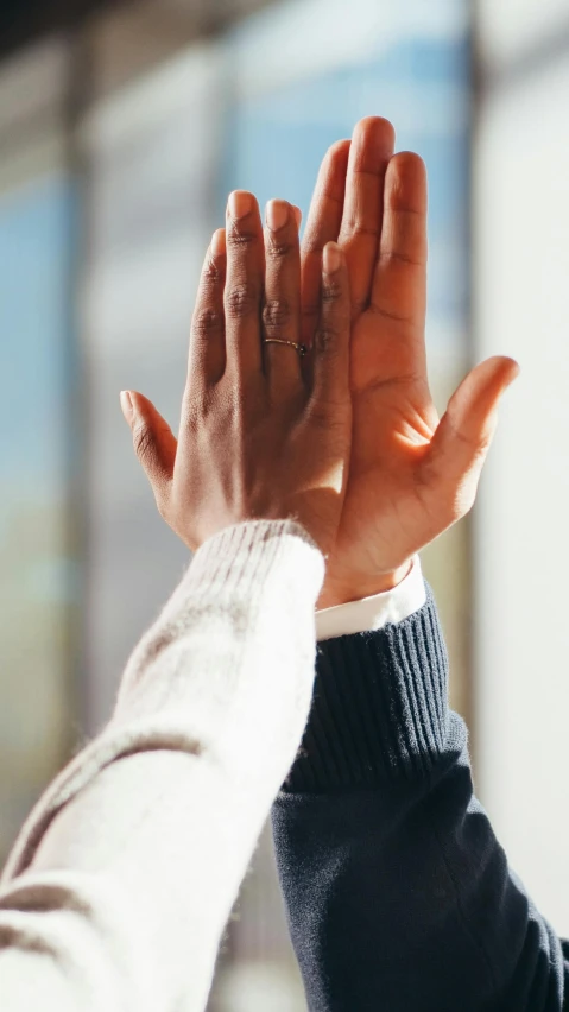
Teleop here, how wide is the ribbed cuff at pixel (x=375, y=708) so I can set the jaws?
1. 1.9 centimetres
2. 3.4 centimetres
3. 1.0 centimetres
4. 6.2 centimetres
4
